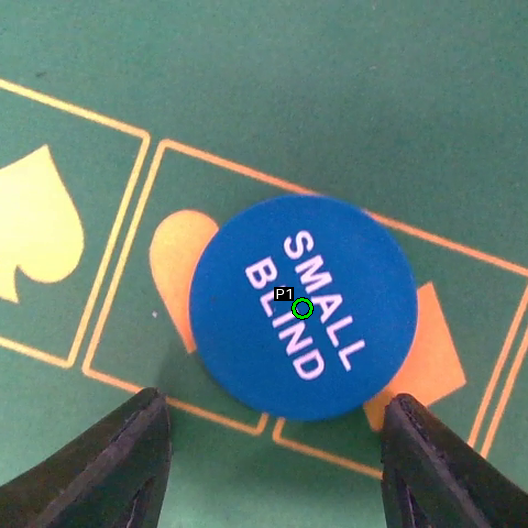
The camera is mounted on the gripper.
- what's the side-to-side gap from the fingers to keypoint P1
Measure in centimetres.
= right by 0.5
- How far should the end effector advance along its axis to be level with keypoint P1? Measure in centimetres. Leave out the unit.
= 0.7
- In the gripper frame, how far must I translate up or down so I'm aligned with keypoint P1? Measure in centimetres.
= up by 2.4
